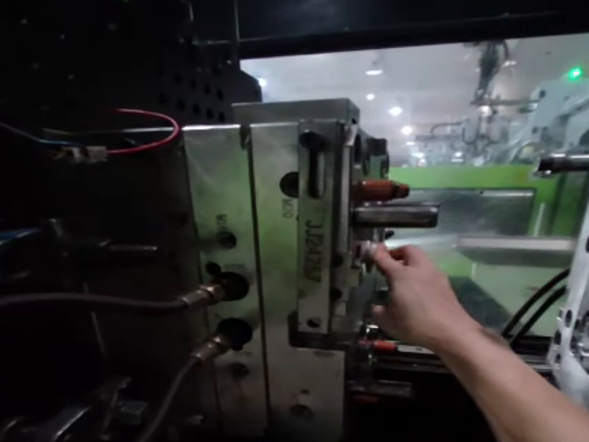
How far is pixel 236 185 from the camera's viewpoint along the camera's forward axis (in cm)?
33.9

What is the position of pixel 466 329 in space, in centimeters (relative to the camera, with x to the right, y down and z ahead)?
(12.6, 10.1, 30.4)

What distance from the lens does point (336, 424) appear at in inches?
13.28

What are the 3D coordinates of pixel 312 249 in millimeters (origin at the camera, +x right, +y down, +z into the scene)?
(12, 26, 314)

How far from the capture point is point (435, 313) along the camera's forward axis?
31.7 cm

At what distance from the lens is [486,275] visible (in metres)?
1.520

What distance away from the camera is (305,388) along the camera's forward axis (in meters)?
0.345

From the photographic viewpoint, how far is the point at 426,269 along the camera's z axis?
14.32 inches

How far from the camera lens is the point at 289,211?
328 millimetres

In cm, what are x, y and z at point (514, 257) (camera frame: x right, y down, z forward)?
(60.0, 12.5, 118.9)

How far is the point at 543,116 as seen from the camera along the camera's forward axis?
10.616ft

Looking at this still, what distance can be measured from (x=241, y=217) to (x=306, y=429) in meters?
0.255

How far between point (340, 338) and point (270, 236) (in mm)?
128

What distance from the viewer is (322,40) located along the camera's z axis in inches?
43.16
